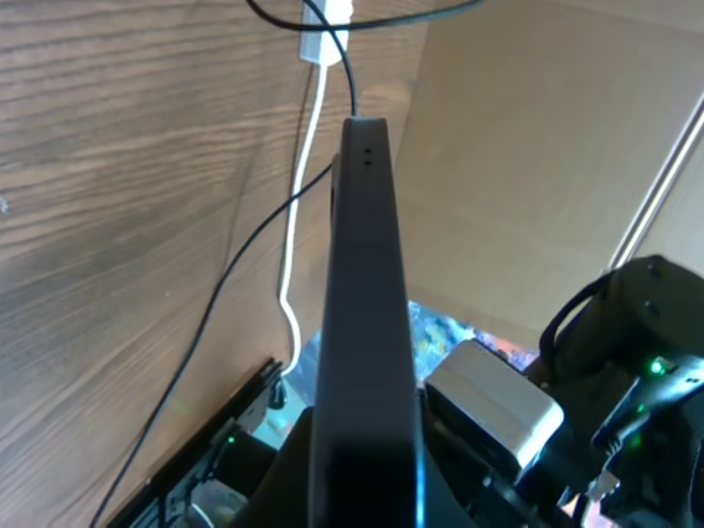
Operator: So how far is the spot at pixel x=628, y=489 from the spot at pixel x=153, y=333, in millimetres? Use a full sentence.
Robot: From the spot at pixel x=628, y=489 to the spot at pixel x=153, y=333 it is 357 millimetres.
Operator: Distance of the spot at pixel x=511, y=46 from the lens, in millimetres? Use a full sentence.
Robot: The spot at pixel x=511, y=46 sits 776 millimetres from the camera.
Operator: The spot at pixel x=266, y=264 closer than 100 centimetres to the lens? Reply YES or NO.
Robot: YES.
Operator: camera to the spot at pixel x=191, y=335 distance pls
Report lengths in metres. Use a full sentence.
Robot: Relative to the camera, the spot at pixel x=191, y=335 sits at a depth of 0.46 metres.
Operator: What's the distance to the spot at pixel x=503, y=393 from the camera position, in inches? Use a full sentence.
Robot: In camera coordinates, the spot at pixel x=503, y=393 has a depth of 7 inches.
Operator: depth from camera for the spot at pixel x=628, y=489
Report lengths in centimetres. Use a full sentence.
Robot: Seen from the camera, the spot at pixel x=628, y=489 lies at a depth of 25 centimetres.
